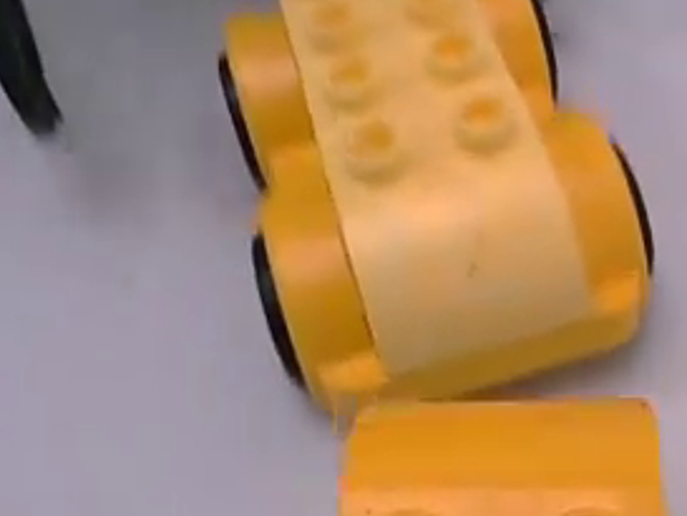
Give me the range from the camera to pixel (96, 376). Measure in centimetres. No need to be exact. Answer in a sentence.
Pixel (96, 376) appears at a camera distance of 18cm.
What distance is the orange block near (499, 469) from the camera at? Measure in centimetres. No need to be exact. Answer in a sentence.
The distance between the lens and the orange block near (499, 469) is 9cm.
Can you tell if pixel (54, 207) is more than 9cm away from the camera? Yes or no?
yes
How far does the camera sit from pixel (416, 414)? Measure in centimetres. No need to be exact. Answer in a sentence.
The camera sees pixel (416, 414) at a depth of 10cm.
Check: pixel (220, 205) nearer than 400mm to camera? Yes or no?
yes
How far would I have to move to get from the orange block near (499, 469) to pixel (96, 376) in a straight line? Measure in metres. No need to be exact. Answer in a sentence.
The real-world distance between the orange block near (499, 469) and pixel (96, 376) is approximately 0.10m.
